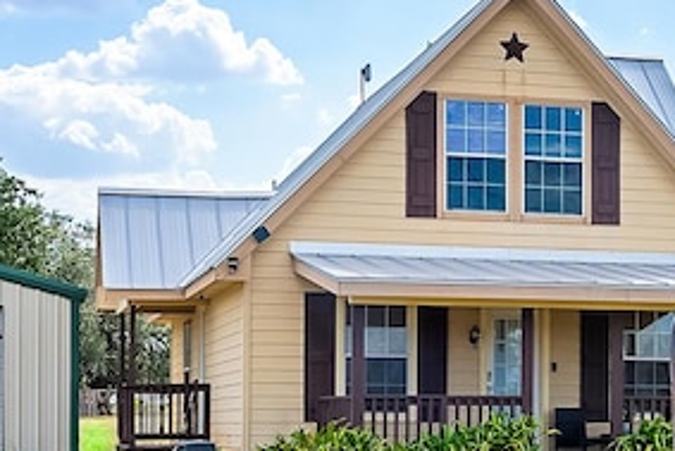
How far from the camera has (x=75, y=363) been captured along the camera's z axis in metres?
22.4

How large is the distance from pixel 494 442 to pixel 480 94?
4636mm

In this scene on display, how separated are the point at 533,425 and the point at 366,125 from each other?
425 centimetres

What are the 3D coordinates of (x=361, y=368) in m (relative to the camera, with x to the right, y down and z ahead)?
(0.26, 1.59, 17.81)

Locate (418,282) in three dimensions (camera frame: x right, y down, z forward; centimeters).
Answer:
(89, 62, 1757)

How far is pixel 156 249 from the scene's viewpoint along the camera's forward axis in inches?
990

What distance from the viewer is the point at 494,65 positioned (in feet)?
65.6

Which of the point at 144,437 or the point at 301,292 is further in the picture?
the point at 144,437

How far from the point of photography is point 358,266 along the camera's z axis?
61.9ft

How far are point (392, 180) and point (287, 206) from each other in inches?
53.6

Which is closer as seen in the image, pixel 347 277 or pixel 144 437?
pixel 347 277

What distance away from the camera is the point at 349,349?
19.1 m

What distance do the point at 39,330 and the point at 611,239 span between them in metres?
7.89

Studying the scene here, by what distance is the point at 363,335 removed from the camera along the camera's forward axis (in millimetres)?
18095

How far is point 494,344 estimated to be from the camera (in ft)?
65.2

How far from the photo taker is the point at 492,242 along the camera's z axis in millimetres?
20216

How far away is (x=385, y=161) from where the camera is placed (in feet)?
65.4

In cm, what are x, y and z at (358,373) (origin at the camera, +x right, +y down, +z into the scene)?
(24, 163, 1777)

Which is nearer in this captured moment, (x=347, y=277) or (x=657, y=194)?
(x=347, y=277)

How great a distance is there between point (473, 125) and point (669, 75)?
5.56 metres

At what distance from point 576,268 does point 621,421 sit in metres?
2.16
